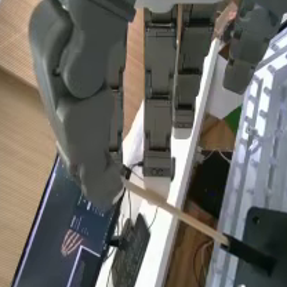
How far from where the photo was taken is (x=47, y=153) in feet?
7.873

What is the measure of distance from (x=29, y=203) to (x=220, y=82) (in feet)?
7.974

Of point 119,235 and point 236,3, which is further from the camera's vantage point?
point 236,3

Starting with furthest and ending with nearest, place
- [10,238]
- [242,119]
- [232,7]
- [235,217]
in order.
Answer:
[10,238] → [232,7] → [242,119] → [235,217]

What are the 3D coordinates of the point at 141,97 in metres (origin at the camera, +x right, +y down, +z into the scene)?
(-0.026, -0.462, 2.502)

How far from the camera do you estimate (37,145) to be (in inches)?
93.68

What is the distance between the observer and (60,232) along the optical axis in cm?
81.2

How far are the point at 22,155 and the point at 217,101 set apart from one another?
2429mm

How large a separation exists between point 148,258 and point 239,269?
1.448 feet

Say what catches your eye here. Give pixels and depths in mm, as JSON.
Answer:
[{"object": "chopstick", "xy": [176, 211], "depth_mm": 167}, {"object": "ridged black keyboard", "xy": [131, 256], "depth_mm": 686}, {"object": "white desk", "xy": [155, 254], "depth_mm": 538}]

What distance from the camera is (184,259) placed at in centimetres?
161.9

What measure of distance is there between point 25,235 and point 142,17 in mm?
2626

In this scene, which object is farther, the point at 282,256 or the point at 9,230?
the point at 9,230

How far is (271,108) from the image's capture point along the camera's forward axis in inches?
8.49

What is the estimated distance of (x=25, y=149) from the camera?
2343mm

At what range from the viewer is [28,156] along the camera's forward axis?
2344mm

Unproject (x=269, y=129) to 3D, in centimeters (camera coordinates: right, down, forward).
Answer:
(14.4, -1.2, 21.0)

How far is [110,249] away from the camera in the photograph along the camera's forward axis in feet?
3.340
